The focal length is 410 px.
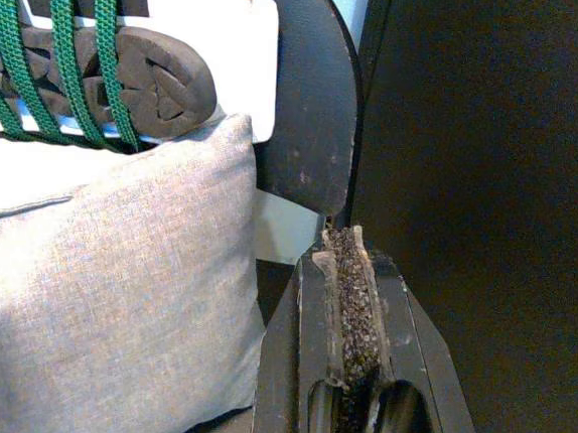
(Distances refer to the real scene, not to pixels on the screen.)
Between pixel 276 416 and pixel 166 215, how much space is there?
206mm

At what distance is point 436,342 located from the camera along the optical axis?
0.074 m

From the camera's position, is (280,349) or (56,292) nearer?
(280,349)

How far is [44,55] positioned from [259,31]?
14.2cm

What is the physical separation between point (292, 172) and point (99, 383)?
188 mm

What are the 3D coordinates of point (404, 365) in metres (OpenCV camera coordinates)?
(0.020, 0.025, 0.069)

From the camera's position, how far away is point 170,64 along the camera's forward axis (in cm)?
24.2

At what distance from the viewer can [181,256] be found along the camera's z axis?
25.8 cm

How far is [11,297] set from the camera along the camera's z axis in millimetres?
234

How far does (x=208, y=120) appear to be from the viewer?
26.4 centimetres

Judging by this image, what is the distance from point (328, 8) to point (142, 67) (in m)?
0.123

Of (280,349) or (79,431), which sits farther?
(79,431)

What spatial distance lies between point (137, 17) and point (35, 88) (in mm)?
92

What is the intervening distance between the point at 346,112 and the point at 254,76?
0.220ft

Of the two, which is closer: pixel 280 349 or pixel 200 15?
pixel 280 349

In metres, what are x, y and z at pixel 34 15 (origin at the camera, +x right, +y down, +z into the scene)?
(-0.162, -0.128, 0.258)

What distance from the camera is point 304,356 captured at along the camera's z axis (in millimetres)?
69

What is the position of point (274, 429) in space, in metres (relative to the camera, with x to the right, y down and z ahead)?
(-0.002, 0.032, 0.063)

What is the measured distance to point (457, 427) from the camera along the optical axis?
62 millimetres

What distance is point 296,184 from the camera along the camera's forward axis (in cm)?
30.9

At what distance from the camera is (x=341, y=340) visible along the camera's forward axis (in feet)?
0.236
